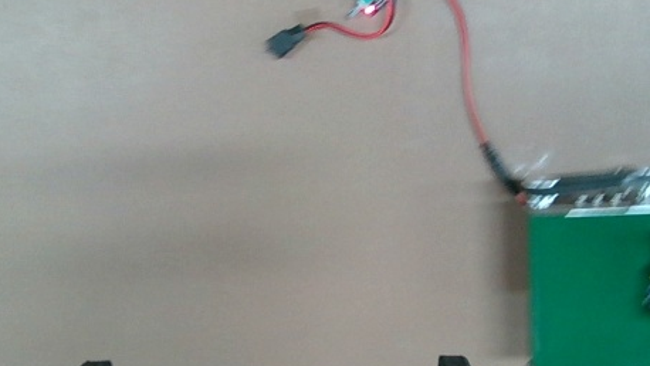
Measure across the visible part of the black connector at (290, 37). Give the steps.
True size ≈ 3.9 cm
Edge pixels: (270, 51), (304, 29)
Size in the image = sqrt((304 - 270)^2 + (51 - 29)^2) = 40 px
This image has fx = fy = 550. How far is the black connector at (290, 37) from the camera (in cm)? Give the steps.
Distance = focal length * true size / size in the image = 550 * 3.9 / 40 = 53.6 cm
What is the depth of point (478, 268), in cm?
55.5
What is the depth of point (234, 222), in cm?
57.6
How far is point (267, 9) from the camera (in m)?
0.536
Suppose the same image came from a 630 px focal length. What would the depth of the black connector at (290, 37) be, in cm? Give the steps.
Distance = focal length * true size / size in the image = 630 * 3.9 / 40 = 61.4 cm
